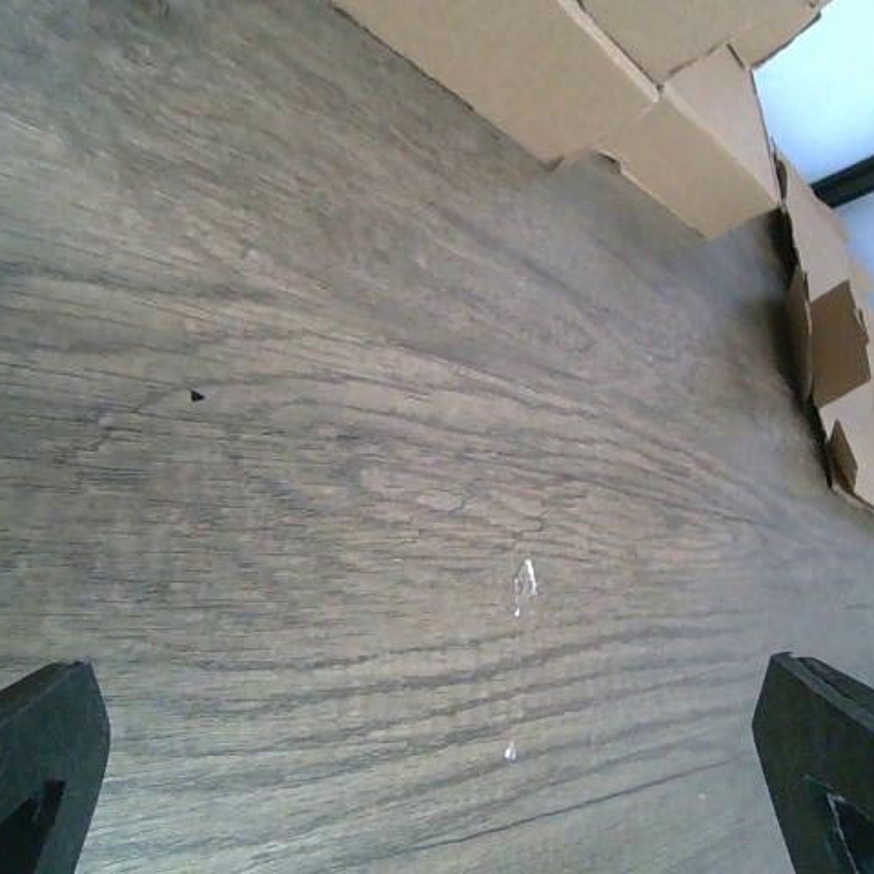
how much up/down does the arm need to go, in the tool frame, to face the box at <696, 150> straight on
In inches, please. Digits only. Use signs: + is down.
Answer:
-2.1
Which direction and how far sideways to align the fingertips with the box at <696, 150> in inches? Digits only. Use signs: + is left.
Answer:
-6.2
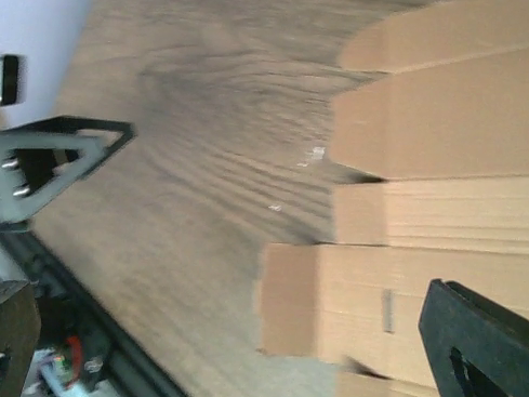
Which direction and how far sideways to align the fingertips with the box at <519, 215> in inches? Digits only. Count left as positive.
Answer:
-7.3
